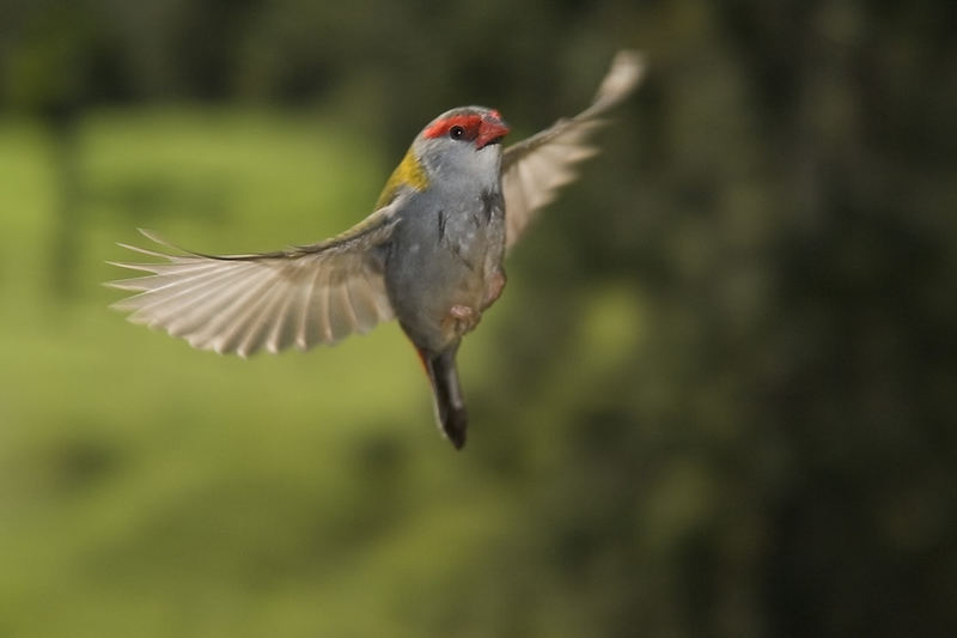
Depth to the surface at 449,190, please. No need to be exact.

54 centimeters.

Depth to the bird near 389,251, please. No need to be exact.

58 centimeters.

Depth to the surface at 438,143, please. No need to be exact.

55 centimeters.

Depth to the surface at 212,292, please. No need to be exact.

56 centimeters.

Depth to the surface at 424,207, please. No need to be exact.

55 centimeters.

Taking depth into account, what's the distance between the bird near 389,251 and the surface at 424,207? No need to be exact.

4 centimeters.

